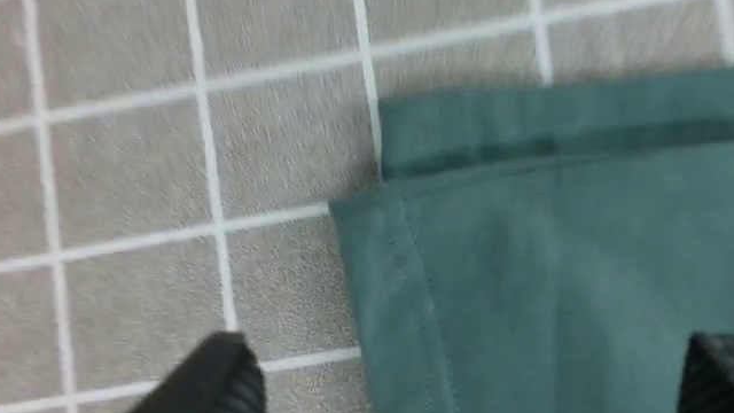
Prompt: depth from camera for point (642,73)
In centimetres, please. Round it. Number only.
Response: 25

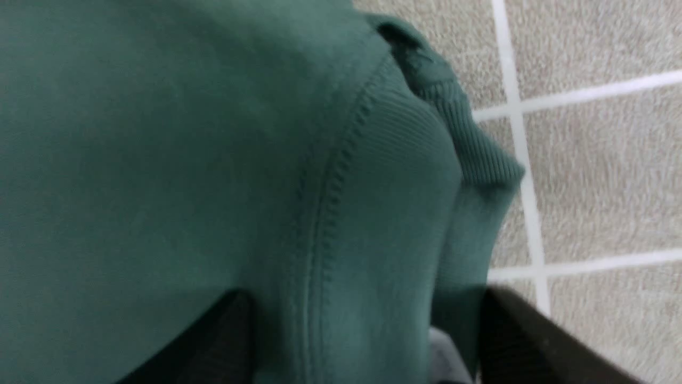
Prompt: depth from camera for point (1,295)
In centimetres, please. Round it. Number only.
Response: 14

